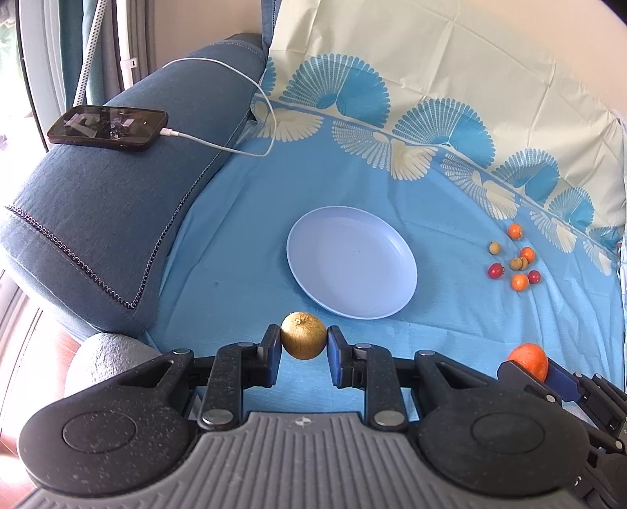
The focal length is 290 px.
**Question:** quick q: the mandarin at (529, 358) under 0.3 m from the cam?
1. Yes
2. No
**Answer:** 1. Yes

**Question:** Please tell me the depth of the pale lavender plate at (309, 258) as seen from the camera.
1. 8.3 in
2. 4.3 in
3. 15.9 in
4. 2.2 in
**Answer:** 3. 15.9 in

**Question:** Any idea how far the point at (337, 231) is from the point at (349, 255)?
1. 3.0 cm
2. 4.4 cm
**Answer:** 2. 4.4 cm

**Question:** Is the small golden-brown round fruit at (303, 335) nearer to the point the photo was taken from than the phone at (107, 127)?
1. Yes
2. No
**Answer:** 1. Yes

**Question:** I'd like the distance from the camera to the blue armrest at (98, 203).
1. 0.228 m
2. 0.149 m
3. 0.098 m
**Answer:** 1. 0.228 m

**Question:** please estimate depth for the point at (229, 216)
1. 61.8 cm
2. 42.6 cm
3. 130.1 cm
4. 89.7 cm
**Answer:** 2. 42.6 cm

